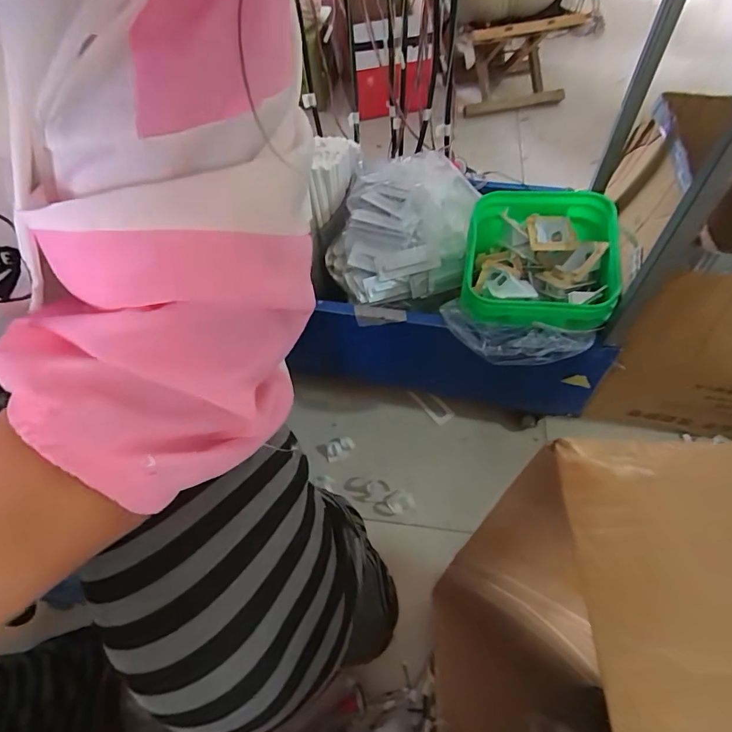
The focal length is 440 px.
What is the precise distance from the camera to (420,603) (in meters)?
0.662

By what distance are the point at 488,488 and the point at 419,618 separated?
10.32 inches

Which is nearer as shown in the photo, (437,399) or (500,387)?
(500,387)

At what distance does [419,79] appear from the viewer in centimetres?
79.9

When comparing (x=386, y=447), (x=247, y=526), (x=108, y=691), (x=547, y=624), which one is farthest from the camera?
(x=386, y=447)

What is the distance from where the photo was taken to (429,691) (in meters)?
0.595

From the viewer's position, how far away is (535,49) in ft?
4.699

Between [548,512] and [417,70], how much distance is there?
803 millimetres

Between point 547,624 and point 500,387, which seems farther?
point 500,387

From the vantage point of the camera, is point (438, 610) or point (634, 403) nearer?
point (438, 610)

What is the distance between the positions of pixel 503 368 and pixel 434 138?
18.16 inches

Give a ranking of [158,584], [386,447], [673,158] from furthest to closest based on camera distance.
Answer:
[386,447] → [673,158] → [158,584]

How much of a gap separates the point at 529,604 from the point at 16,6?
0.573 meters

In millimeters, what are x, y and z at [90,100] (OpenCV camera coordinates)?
(-94, -91, 153)

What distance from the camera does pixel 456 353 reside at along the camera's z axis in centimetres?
85.7

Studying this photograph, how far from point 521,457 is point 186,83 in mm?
769

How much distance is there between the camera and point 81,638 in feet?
1.852

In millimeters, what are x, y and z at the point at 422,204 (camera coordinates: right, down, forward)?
(87, -245, 677)

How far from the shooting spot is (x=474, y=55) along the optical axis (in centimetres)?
144.3

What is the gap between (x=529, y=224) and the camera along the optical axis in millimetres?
668

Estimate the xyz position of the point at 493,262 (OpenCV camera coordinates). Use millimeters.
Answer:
(204, -166, 710)

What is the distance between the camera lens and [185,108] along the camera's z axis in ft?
0.525

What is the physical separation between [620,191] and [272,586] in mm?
860
